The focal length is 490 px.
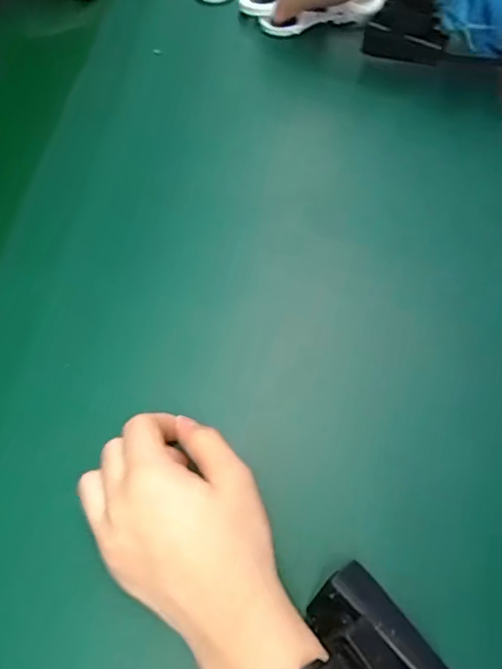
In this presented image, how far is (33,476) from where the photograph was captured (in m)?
0.46

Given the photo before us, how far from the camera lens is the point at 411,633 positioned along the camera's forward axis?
23.4 cm

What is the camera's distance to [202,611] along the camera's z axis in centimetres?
22.1

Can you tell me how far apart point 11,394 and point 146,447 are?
285 millimetres

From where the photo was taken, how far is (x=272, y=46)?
20.47 inches

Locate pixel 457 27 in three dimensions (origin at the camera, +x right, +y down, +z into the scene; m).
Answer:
(0.175, -0.260, 0.427)

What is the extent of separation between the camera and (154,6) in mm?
539

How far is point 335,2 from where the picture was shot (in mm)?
493

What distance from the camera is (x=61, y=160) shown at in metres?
0.47

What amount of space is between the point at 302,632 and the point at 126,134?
0.46 metres

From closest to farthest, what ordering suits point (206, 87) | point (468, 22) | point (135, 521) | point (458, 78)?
point (135, 521)
point (468, 22)
point (458, 78)
point (206, 87)

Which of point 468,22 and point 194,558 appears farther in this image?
point 468,22

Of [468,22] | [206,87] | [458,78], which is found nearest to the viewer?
[468,22]

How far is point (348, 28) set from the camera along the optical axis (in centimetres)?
52.6

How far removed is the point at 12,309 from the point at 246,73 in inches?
13.23

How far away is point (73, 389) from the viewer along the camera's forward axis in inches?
19.20

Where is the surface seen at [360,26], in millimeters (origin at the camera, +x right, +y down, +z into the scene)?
(114, -321, 522)

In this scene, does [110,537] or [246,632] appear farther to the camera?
[110,537]

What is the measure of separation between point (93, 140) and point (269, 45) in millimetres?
209

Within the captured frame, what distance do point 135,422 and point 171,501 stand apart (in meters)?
0.05

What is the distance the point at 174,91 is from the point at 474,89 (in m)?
0.30

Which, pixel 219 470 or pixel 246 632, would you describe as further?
pixel 219 470

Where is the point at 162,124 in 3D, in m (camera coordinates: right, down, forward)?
(-0.093, -0.220, 0.515)
